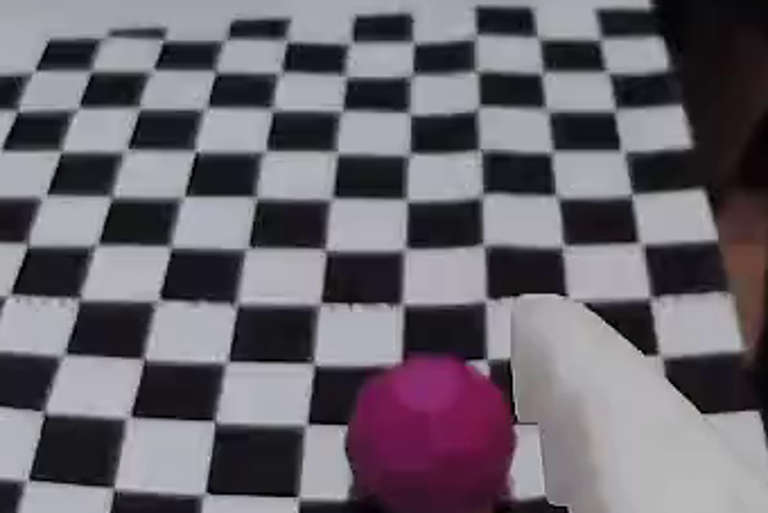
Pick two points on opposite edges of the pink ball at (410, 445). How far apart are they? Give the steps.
Physical size ≈ 3.2 cm
Opposite edges: (346, 445), (513, 445)
Apparent size = 513 − 346 = 167 px
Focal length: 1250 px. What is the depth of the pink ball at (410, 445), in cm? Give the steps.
Depth = focal length × physical size ÷ apparent size = 1250 × 3.2 ÷ 167 = 24.0 cm
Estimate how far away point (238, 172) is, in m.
0.34
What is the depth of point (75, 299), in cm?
29.9
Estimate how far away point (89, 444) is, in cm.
26.1
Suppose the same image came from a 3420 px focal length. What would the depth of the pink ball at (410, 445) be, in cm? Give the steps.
Depth = focal length × physical size ÷ apparent size = 3420 × 3.2 ÷ 167 = 65.5 cm
